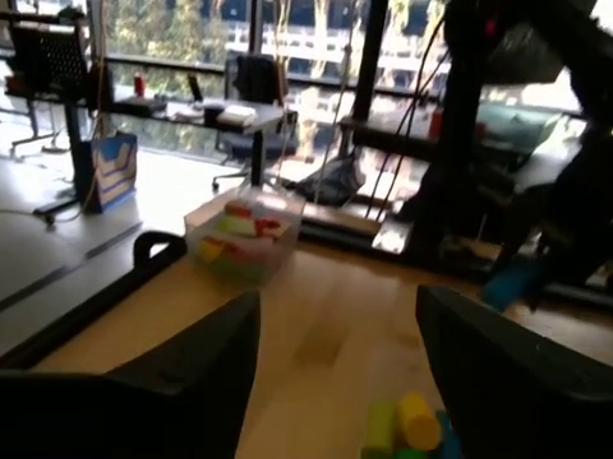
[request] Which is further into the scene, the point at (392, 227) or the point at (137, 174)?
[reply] The point at (137, 174).
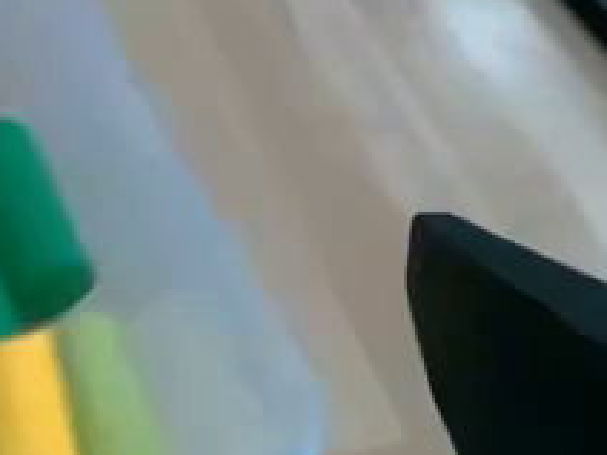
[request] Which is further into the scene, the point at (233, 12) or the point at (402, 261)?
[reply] The point at (233, 12).
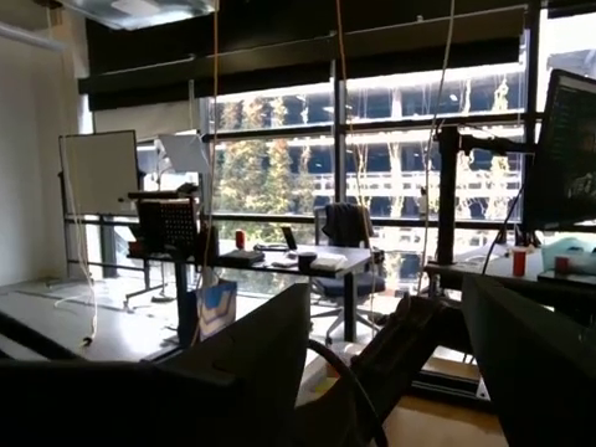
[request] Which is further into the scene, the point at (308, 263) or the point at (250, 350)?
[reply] The point at (308, 263).
